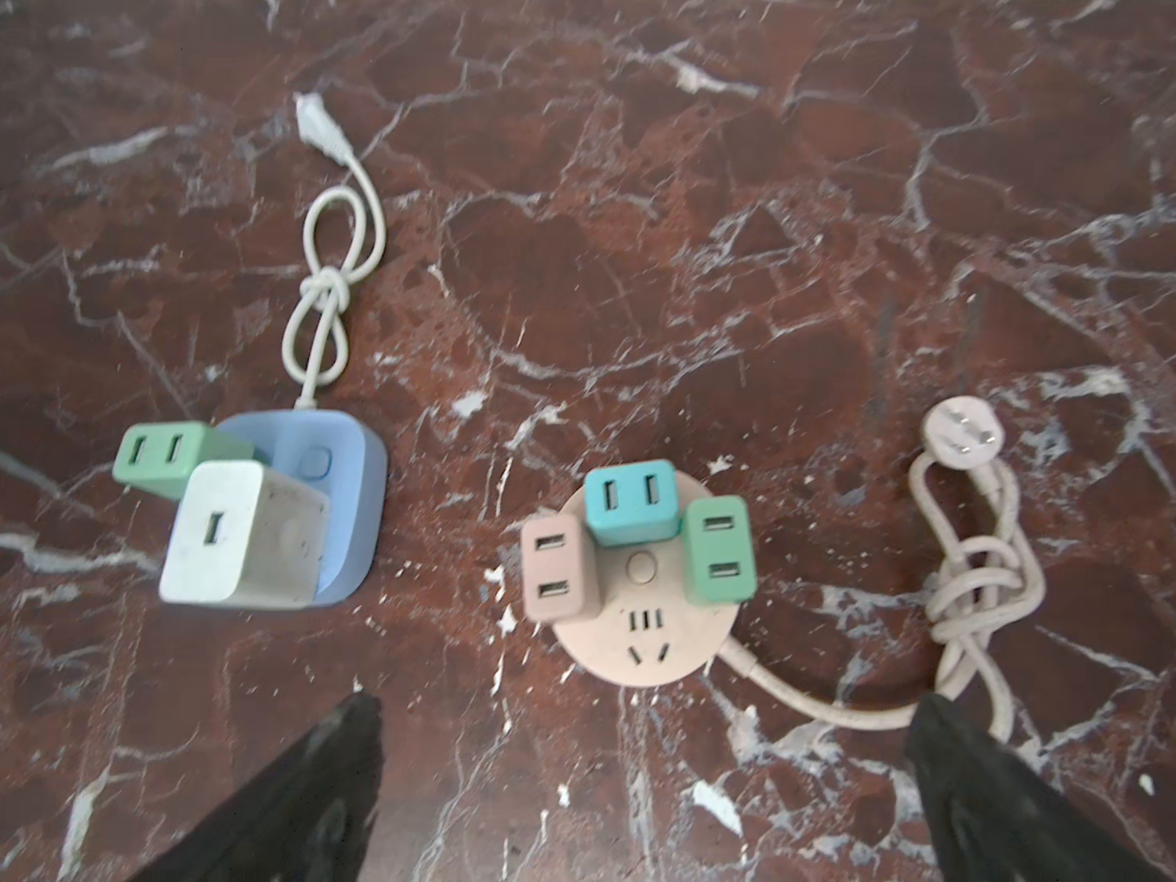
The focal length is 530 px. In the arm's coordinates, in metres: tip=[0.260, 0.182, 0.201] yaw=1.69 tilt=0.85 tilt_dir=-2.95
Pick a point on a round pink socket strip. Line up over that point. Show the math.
Round pink socket strip: pixel (644, 640)
Going straight down, the gripper lands at: (662, 672)
Error right in the image ~ -0.009 m
Error up in the image ~ 0.012 m
Image right, in the arm's axes = (cos(yaw), sin(yaw)) = (cos(1.69), sin(1.69)) = (-0.119, 0.993)
Image up, in the arm's axes = (-sin(yaw), cos(yaw)) = (-0.993, -0.119)
Move = error right * image right + error up * image up = -0.009 * (-0.119, 0.993) + 0.012 * (-0.993, -0.119) = (-0.011, -0.010) m
Goal = tip + move = (0.260, 0.182) + (-0.011, -0.010) = (0.249, 0.172) m
Distance to move = sqrt((-0.011)**2 + (-0.010)**2) = 0.015 m
Lined up before moving (within 0.02 m)? 0.015 < 0.02, so yes
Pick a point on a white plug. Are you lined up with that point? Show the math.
White plug: pixel (244, 535)
Going straight down, the gripper lands at: (662, 672)
Error right in the image ~ -0.171 m
Error up in the image ~ 0.052 m
Image right, in the arm's axes = (cos(yaw), sin(yaw)) = (cos(1.69), sin(1.69)) = (-0.119, 0.993)
Image up, in the arm's axes = (-sin(yaw), cos(yaw)) = (-0.993, -0.119)
Move = error right * image right + error up * image up = -0.171 * (-0.119, 0.993) + 0.052 * (-0.993, -0.119) = (-0.031, -0.176) m
Goal = tip + move = (0.260, 0.182) + (-0.031, -0.176) = (0.229, 0.006) m
Distance to move = sqrt((-0.031)**2 + (-0.176)**2) = 0.179 m
Lined up (within 0.02 m)? 0.179 >= 0.02, so no
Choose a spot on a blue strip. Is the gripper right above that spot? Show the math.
Blue strip: pixel (353, 495)
Going straight down, the gripper lands at: (662, 672)
Error right in the image ~ -0.164 m
Error up in the image ~ 0.081 m
Image right, in the arm's axes = (cos(yaw), sin(yaw)) = (cos(1.69), sin(1.69)) = (-0.119, 0.993)
Image up, in the arm's axes = (-sin(yaw), cos(yaw)) = (-0.993, -0.119)
Move = error right * image right + error up * image up = -0.164 * (-0.119, 0.993) + 0.081 * (-0.993, -0.119) = (-0.061, -0.172) m
Goal = tip + move = (0.260, 0.182) + (-0.061, -0.172) = (0.199, 0.010) m
Distance to move = sqrt((-0.061)**2 + (-0.172)**2) = 0.182 m
Lined up (within 0.02 m)? 0.182 >= 0.02, so no
